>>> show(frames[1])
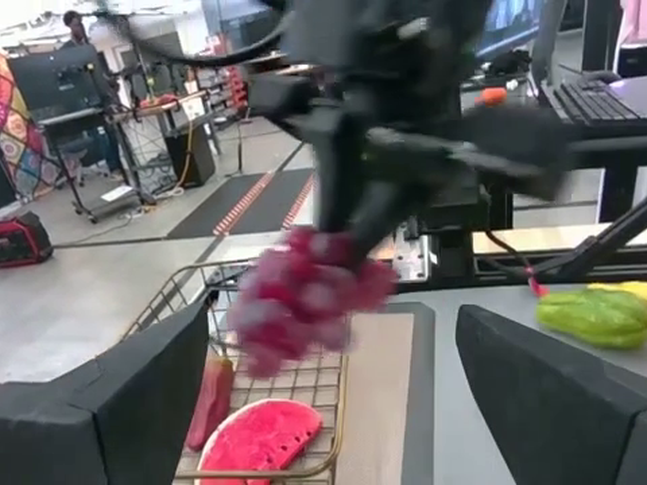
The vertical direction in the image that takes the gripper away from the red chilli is up.
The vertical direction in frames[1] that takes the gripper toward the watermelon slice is down.
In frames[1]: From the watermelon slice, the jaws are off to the right as seen in the photo.
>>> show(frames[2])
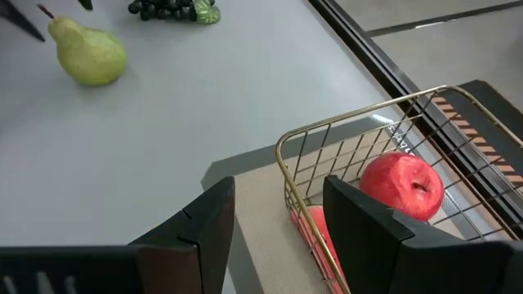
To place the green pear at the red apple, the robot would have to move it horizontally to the right in the image.
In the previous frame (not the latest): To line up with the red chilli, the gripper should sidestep left.
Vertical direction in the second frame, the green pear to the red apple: down.
